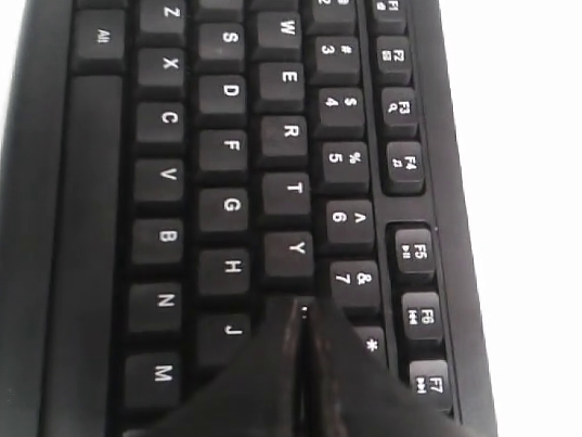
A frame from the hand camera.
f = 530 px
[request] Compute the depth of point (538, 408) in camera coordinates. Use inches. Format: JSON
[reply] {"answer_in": 6.9}
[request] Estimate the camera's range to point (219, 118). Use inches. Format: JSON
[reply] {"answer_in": 6.6}
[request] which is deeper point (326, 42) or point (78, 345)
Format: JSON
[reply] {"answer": "point (326, 42)"}
